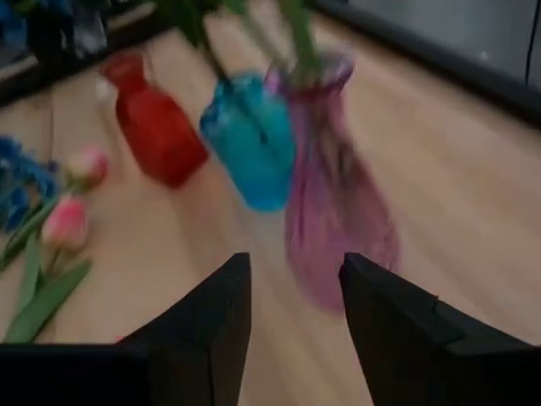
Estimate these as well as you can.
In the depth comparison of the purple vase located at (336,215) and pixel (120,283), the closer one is the purple vase located at (336,215).
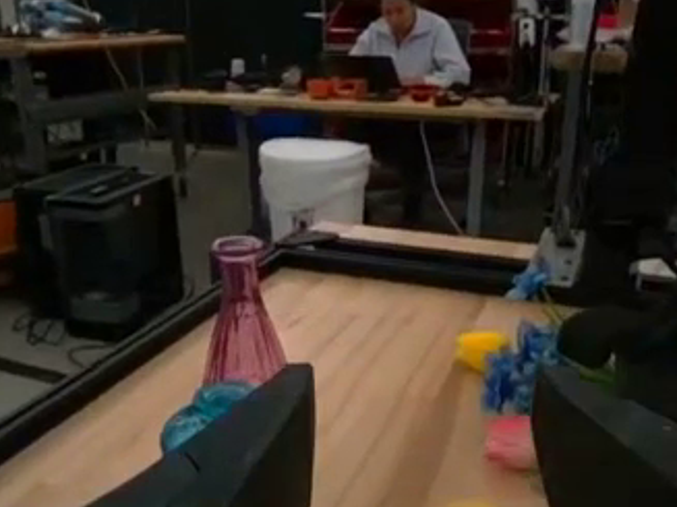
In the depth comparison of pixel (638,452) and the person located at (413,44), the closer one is pixel (638,452).
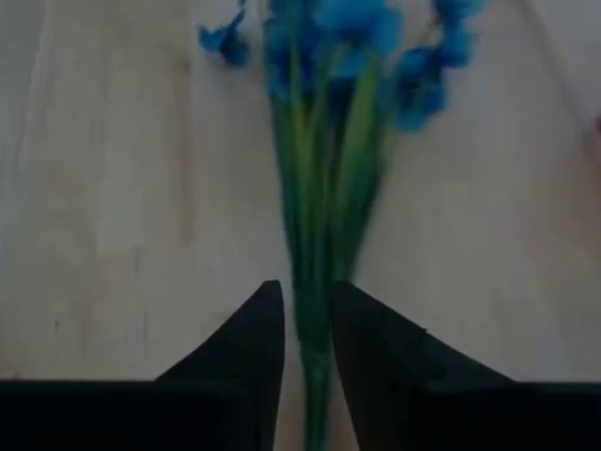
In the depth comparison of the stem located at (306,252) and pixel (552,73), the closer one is the stem located at (306,252).
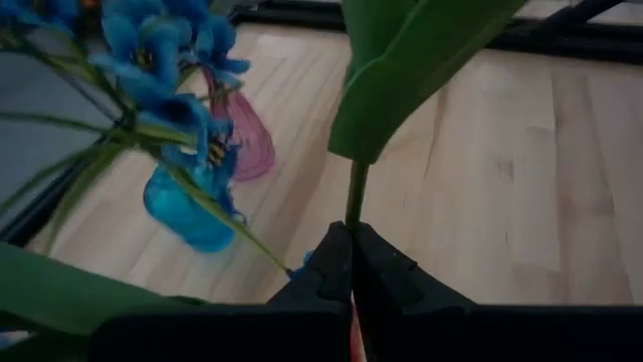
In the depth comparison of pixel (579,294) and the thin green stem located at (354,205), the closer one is the thin green stem located at (354,205).
